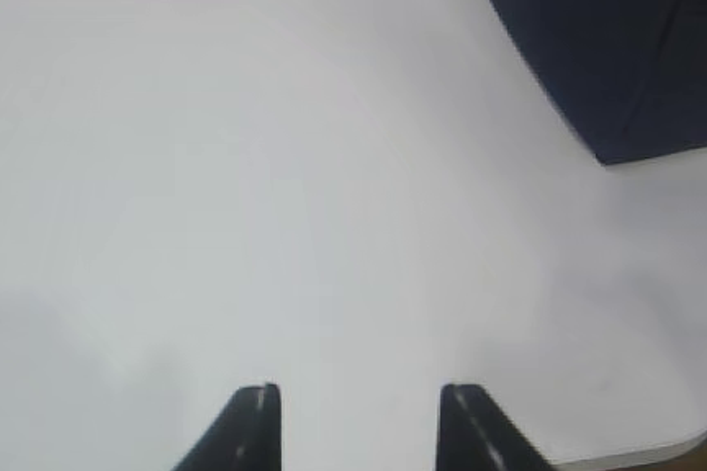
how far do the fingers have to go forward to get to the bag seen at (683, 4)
Approximately 25.7 cm

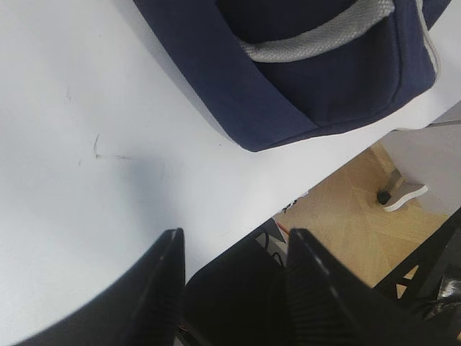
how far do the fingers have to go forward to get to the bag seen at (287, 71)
Approximately 12.4 cm

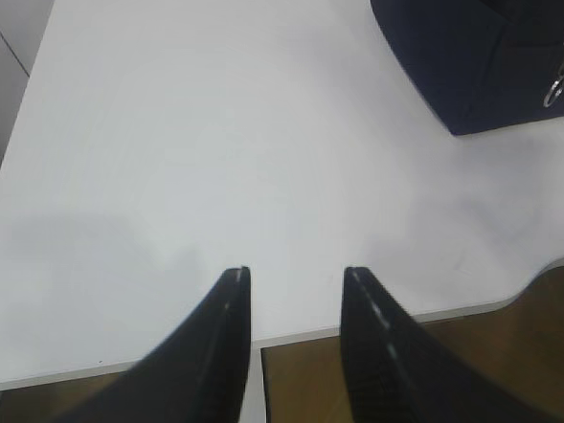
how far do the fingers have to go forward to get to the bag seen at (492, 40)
Approximately 25.4 cm

